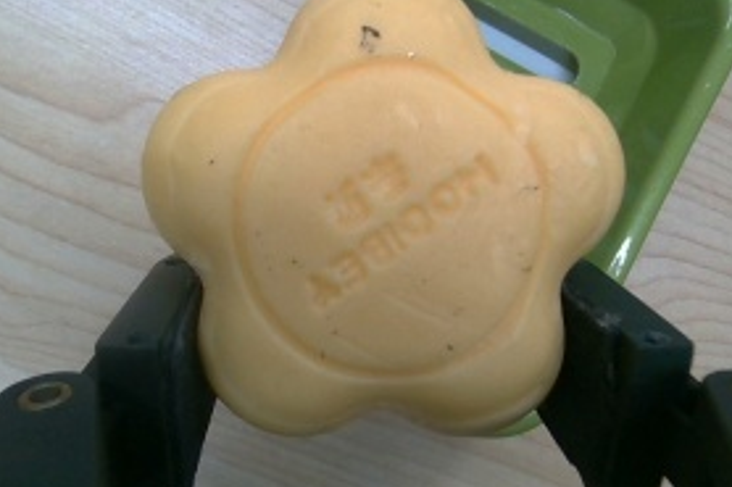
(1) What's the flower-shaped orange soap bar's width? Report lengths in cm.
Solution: 6.2 cm.
